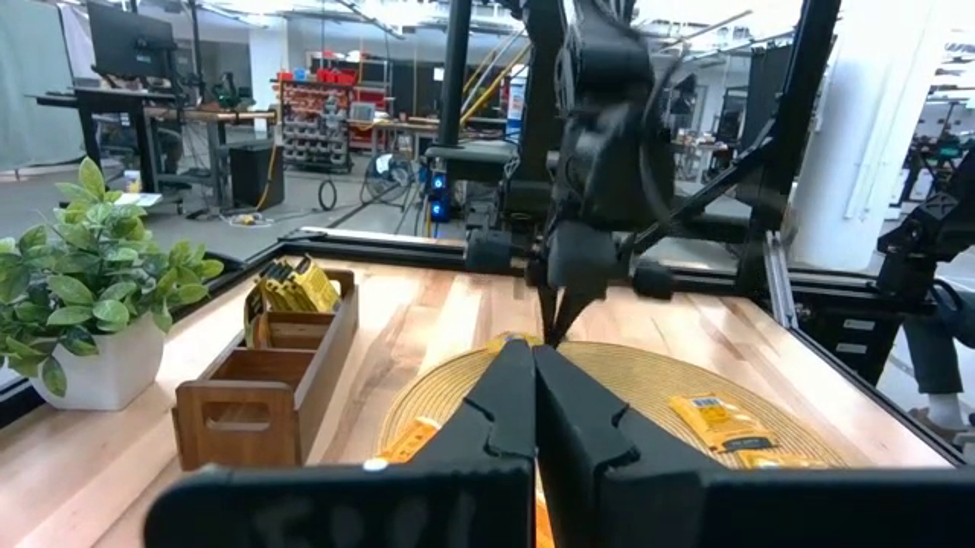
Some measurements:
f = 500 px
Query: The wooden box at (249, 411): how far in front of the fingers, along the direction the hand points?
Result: 17.5 cm
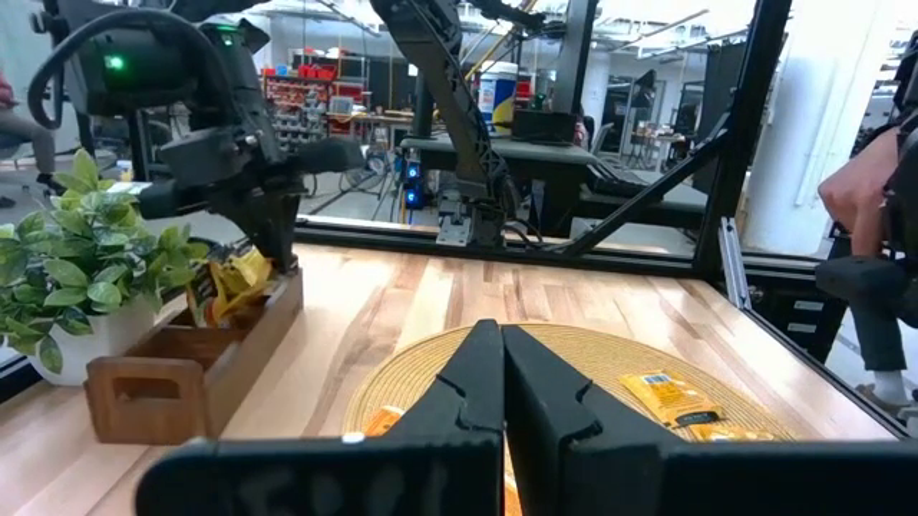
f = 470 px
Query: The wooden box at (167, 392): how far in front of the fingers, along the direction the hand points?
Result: 18.1 cm
